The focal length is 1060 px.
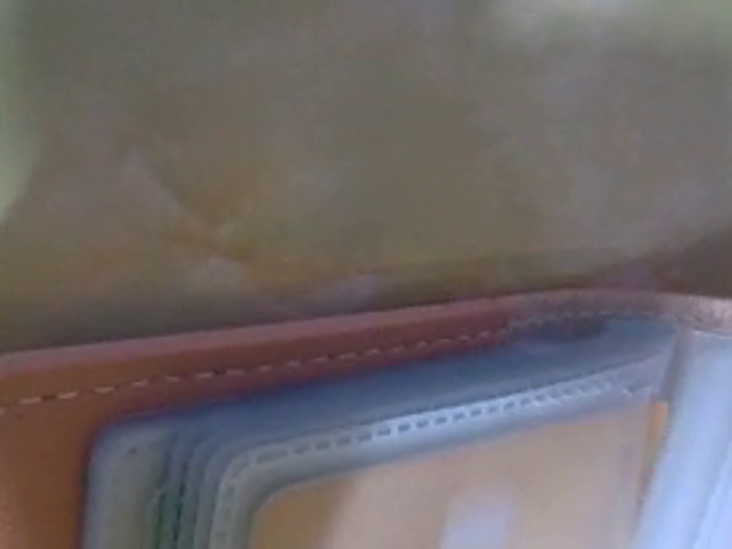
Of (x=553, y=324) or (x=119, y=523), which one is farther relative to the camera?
(x=553, y=324)

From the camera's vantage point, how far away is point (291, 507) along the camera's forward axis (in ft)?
0.288

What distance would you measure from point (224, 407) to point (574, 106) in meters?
0.048

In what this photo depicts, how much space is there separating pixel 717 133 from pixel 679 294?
0.021 m

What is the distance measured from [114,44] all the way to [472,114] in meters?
0.037

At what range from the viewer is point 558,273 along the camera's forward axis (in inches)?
4.64

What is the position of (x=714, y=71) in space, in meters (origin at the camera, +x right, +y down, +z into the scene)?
(0.039, -0.023, 0.121)

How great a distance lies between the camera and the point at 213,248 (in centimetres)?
8.9

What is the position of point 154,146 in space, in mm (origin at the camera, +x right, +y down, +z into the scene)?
(-16, -10, 82)

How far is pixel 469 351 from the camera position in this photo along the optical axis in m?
0.108

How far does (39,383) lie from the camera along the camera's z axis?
8.0 centimetres

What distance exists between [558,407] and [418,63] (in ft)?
0.120

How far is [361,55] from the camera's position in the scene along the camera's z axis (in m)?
0.091

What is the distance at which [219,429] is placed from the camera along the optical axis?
86mm

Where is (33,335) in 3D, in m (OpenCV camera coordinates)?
(-0.026, 0.005, 0.081)

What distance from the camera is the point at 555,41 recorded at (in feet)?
0.341

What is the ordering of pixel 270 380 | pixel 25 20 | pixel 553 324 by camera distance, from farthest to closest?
pixel 553 324
pixel 270 380
pixel 25 20

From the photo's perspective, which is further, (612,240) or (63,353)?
(612,240)

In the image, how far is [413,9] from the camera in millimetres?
92

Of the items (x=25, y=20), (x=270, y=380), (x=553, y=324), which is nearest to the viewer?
(x=25, y=20)

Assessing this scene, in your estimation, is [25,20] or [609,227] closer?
[25,20]
